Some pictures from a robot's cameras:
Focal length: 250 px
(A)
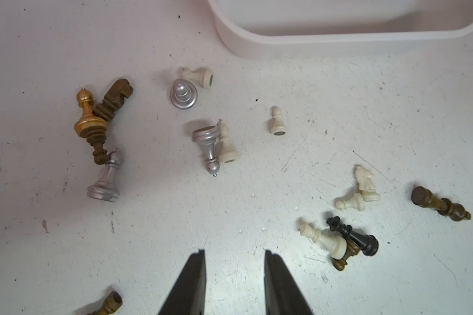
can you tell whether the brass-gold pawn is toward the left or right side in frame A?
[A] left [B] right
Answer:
[A]
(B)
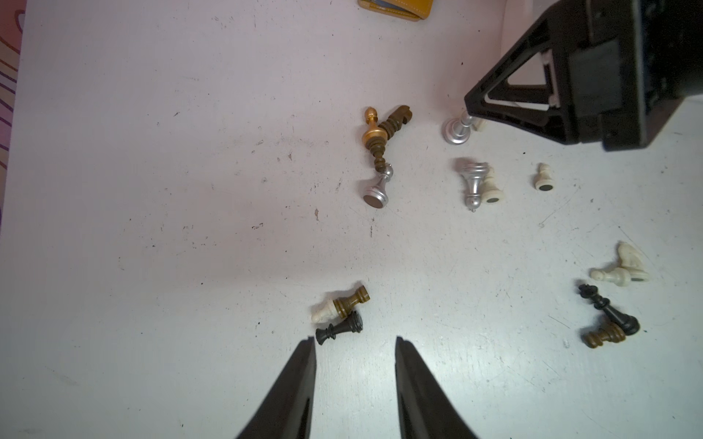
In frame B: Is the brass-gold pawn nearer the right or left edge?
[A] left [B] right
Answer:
[B]
